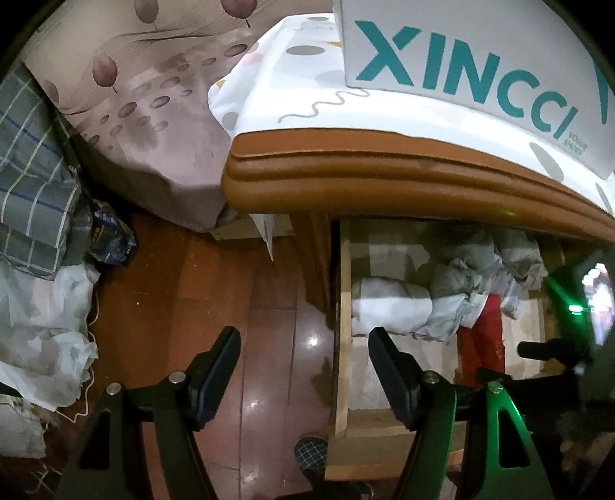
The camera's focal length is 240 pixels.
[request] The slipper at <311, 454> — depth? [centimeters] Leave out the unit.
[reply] 37.7
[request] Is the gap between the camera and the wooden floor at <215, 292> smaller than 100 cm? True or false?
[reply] True.
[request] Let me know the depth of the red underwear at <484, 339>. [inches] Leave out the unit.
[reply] 8.1
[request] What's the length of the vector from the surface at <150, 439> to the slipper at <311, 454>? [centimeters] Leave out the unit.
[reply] 50.4
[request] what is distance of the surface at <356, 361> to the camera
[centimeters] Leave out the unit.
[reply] 26.1
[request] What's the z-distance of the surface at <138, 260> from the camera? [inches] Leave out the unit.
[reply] 26.3
